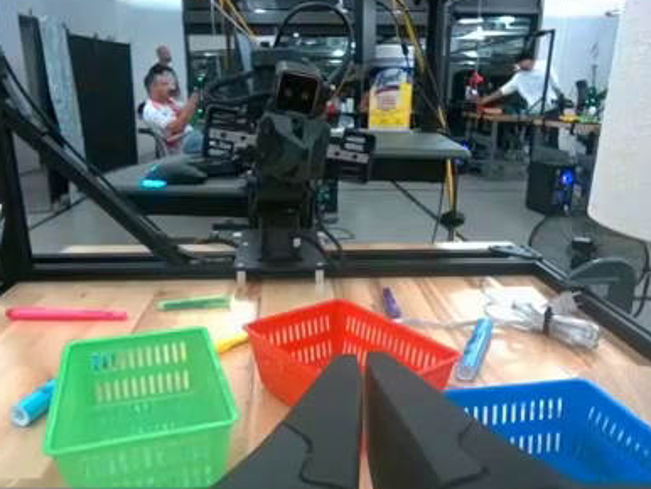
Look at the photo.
Quick sanity check: is the red basket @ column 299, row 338 closer than 60 centimetres to the end effector tips? (yes/no)
Yes.
